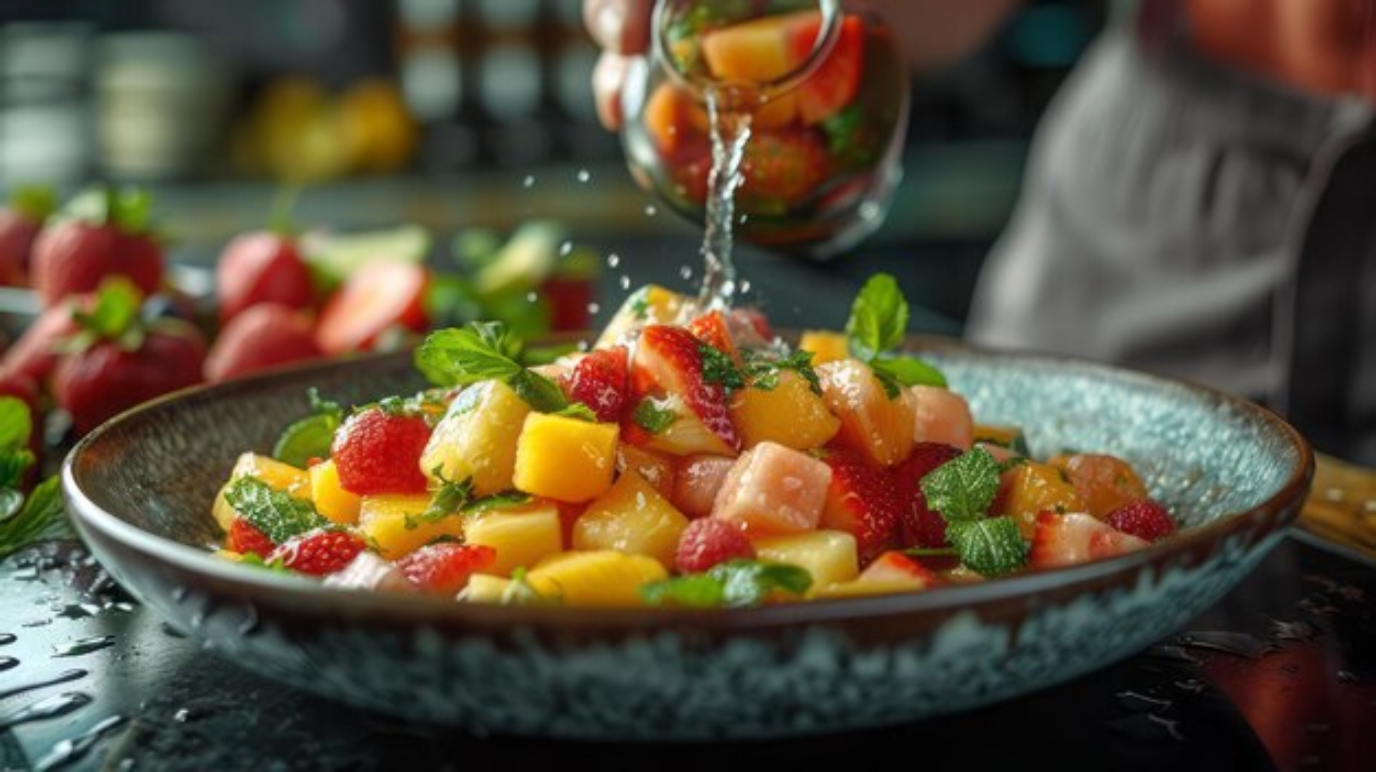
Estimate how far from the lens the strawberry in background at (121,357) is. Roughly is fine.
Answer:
73 cm
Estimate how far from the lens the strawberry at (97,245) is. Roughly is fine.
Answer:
84 cm
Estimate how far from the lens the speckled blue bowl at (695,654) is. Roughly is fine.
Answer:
45 cm
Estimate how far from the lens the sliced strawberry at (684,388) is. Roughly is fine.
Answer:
56 cm
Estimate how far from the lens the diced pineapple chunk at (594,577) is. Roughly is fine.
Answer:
50 cm
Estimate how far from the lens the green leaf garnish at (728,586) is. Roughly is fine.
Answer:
49 cm
